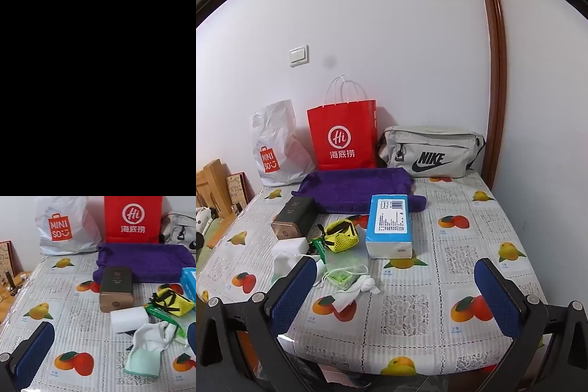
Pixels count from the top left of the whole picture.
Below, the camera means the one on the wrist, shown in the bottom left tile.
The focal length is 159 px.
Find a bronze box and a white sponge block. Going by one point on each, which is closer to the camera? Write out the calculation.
Bronze box: at (116, 290), depth ≈ 37.4 cm
White sponge block: at (130, 316), depth ≈ 33.5 cm
Depths: 33.5 < 37.4
Closer: white sponge block
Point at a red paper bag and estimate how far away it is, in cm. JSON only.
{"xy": [133, 215], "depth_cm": 58.5}
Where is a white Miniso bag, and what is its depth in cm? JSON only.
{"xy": [64, 220], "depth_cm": 50.2}
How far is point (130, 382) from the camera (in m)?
0.253
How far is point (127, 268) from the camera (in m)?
0.444
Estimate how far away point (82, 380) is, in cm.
25.2
